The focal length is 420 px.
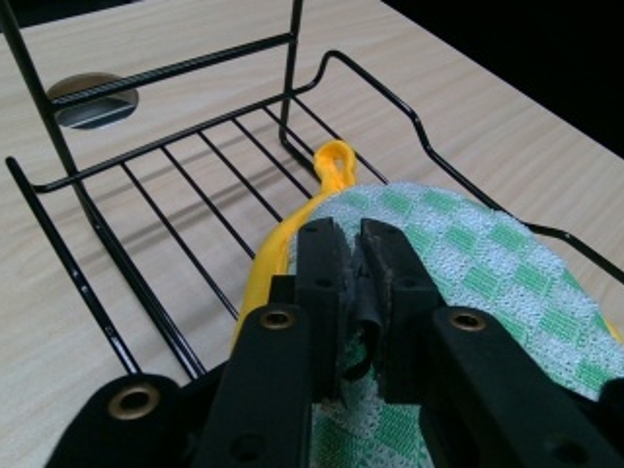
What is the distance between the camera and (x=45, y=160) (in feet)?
0.669

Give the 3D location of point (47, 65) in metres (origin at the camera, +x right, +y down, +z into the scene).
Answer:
(-0.155, -0.099, 0.245)

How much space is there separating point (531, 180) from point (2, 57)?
317mm

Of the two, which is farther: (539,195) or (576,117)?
(576,117)

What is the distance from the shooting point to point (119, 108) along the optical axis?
232 mm

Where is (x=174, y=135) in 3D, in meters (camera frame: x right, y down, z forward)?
(-0.059, -0.042, 0.181)

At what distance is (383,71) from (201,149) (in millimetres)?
143

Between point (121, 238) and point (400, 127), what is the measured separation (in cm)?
17.0

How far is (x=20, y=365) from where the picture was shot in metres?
0.150

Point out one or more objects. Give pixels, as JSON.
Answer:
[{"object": "checked pot holder", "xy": [482, 264]}]

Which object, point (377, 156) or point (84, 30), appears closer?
point (377, 156)

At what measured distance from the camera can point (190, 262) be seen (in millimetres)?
183

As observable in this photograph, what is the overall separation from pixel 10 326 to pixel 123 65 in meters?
0.168

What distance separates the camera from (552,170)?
0.257 metres

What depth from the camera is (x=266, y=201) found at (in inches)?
8.13

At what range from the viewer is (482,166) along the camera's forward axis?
0.248 meters

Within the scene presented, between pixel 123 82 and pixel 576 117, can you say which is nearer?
pixel 123 82

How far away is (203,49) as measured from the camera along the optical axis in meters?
0.276
